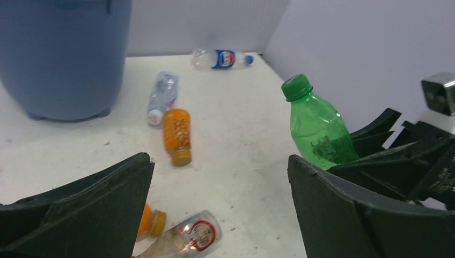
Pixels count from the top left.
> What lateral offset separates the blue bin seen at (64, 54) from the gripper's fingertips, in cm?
Close to 23 cm left.
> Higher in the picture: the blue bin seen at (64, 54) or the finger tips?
The blue bin seen at (64, 54) is higher in the picture.
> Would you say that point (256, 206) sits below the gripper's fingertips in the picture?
Yes.
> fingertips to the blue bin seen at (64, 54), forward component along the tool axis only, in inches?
8 in from the fingertips.
